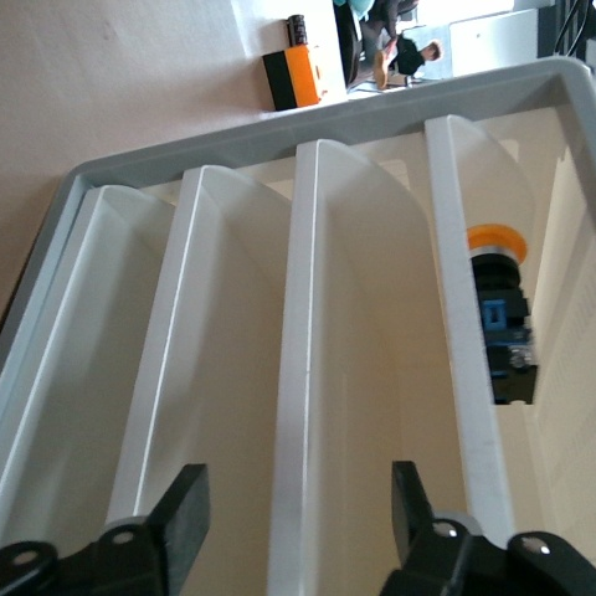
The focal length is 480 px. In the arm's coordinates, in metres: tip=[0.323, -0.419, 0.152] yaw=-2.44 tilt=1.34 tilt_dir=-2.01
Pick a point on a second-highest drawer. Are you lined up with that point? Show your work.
Second-highest drawer: at (297, 374)
Going straight down, the gripper lands at: (301, 485)
Error right in the image ~ 0.009 m
Error up in the image ~ 0.041 m
Image right, in the arm's axes = (cos(yaw), sin(yaw)) = (cos(-2.44), sin(-2.44)) = (-0.764, -0.645)
Image up, in the arm's axes = (-sin(yaw), cos(yaw)) = (0.645, -0.764)
Move = error right * image right + error up * image up = 0.009 * (-0.764, -0.645) + 0.041 * (0.645, -0.764) = (0.020, -0.037) m
New position = tip + move = (0.323, -0.419) + (0.020, -0.037) = (0.343, -0.456) m
Distance to move = sqrt(0.020**2 + (-0.037)**2) = 0.042 m
Lined up (within 0.02 m)? 0.042 >= 0.02, so no
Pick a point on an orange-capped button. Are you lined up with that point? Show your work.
Orange-capped button: at (496, 242)
Going straight down, the gripper lands at: (301, 485)
Error right in the image ~ 0.052 m
Error up in the image ~ 0.104 m
Image right, in the arm's axes = (cos(yaw), sin(yaw)) = (cos(-2.44), sin(-2.44)) = (-0.764, -0.645)
Image up, in the arm's axes = (-sin(yaw), cos(yaw)) = (0.645, -0.764)
Move = error right * image right + error up * image up = 0.052 * (-0.764, -0.645) + 0.104 * (0.645, -0.764) = (0.027, -0.113) m
New position = tip + move = (0.323, -0.419) + (0.027, -0.113) = (0.350, -0.532) m
Distance to move = sqrt(0.027**2 + (-0.113)**2) = 0.116 m
Lined up (within 0.02 m)? 0.116 >= 0.02, so no
